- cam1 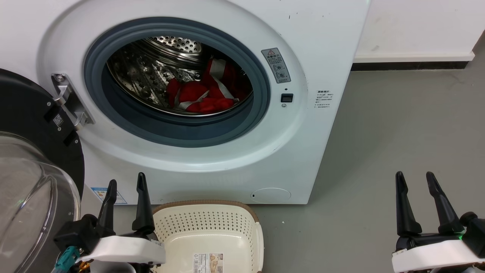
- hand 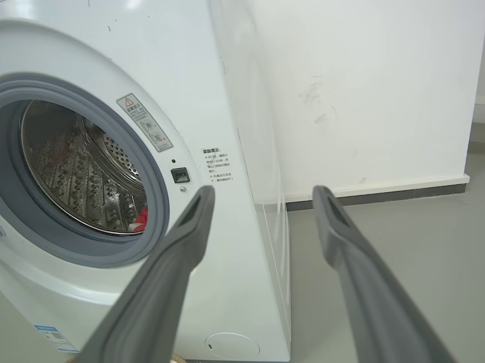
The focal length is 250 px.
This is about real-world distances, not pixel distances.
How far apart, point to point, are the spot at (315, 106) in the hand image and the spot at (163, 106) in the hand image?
0.676 metres.

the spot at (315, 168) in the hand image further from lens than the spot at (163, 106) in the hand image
Yep.

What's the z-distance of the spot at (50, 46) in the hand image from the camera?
0.305 metres.

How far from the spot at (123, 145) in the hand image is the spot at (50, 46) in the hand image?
0.141 metres.

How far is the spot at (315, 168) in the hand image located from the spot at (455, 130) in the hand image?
0.492 metres.

